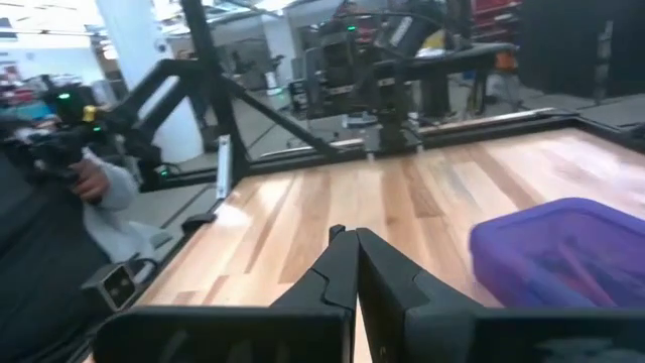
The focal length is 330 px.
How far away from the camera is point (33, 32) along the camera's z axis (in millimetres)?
2833

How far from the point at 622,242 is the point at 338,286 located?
345 mm

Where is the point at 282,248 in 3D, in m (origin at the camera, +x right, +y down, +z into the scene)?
(-0.055, 0.089, 0.445)

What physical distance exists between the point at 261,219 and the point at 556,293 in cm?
41.4

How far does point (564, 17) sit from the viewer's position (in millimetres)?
2895

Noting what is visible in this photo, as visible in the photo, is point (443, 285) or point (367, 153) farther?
point (367, 153)

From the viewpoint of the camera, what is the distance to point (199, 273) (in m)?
0.428

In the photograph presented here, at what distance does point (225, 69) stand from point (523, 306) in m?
0.653

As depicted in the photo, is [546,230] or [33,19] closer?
[546,230]

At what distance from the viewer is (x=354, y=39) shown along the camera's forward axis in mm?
556

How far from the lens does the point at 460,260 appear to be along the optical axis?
0.354 meters

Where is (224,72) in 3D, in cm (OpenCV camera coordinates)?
(-20.7, -23.3, 68.4)

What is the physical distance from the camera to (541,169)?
507mm

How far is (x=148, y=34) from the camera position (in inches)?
104.59

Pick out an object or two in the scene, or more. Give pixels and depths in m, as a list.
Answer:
- box [564, 247]: 0.314 m

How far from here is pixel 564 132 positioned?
0.629 metres

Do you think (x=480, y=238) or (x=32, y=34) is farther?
(x=32, y=34)

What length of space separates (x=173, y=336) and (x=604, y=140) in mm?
733
